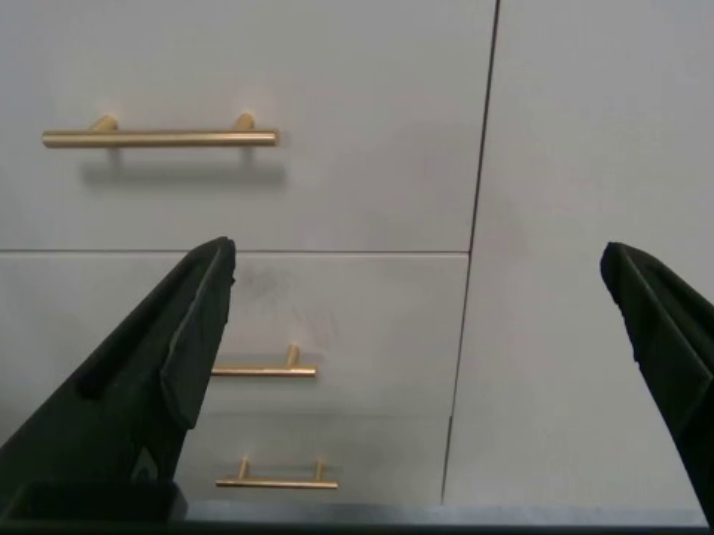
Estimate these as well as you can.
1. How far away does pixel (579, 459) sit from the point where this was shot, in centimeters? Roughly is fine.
54 centimeters
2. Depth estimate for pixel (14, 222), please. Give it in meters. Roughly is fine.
0.36 meters
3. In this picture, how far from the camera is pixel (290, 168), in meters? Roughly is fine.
0.31 meters
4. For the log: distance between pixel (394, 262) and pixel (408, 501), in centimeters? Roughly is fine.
44 centimeters
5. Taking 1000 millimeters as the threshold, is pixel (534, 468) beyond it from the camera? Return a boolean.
false
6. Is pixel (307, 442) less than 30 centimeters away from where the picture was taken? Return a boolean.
false
